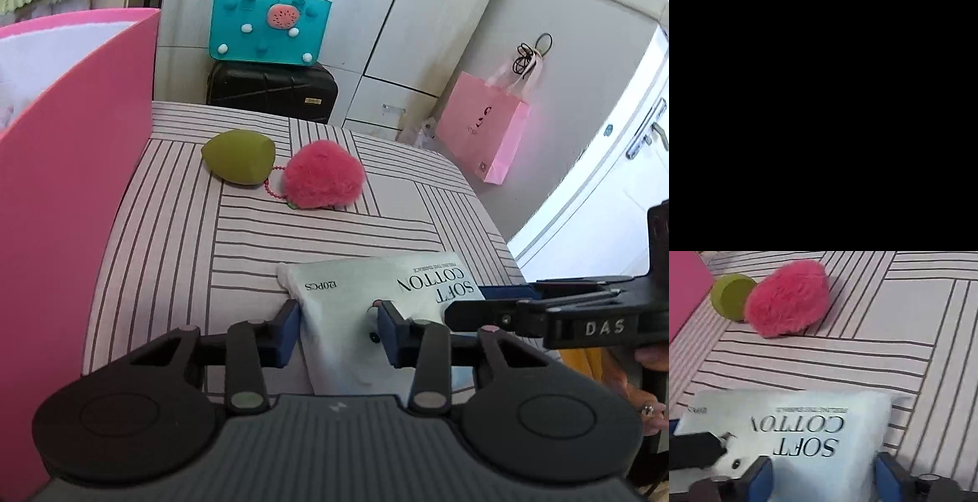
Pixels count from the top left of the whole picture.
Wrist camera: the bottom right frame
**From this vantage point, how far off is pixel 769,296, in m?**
Roughly 0.239m

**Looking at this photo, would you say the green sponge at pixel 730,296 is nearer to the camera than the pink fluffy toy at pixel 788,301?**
No

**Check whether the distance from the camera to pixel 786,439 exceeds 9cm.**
Yes

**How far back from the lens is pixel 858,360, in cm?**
Roughly 21.0cm

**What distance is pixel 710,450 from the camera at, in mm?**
Roughly 178mm

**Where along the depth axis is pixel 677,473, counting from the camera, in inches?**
Roughly 7.3in

